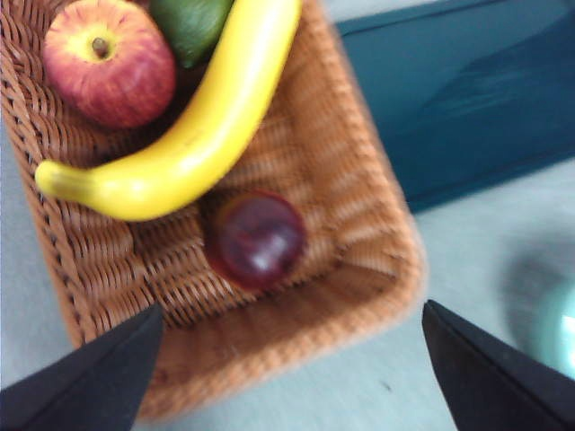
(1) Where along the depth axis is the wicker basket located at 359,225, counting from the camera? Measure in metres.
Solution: About 0.270 m.
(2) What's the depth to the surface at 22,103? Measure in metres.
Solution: About 0.220 m.
